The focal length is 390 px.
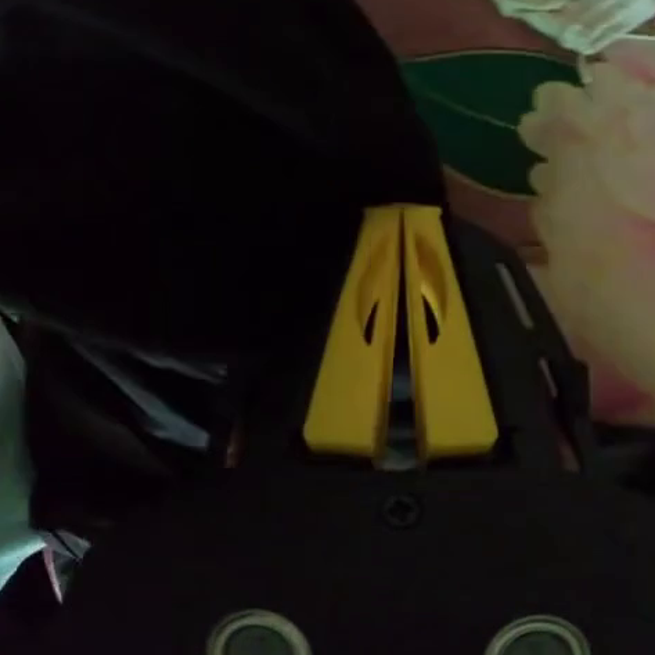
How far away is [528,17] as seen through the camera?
0.827ft

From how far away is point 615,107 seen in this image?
24.9 centimetres

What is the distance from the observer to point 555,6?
23.9 cm

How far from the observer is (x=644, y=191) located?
0.835 ft

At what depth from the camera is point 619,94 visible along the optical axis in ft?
0.81

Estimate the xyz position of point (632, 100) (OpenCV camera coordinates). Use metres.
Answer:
(0.284, -0.196, 0.244)

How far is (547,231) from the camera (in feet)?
0.92

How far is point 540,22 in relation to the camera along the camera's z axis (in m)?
0.25

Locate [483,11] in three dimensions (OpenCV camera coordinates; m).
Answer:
(0.143, -0.294, 0.264)

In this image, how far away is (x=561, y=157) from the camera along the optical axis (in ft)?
0.88

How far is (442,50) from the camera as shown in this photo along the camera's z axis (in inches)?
10.98

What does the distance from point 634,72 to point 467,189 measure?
8.74 inches

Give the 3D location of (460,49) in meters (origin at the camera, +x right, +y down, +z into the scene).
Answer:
(0.116, -0.248, 0.275)
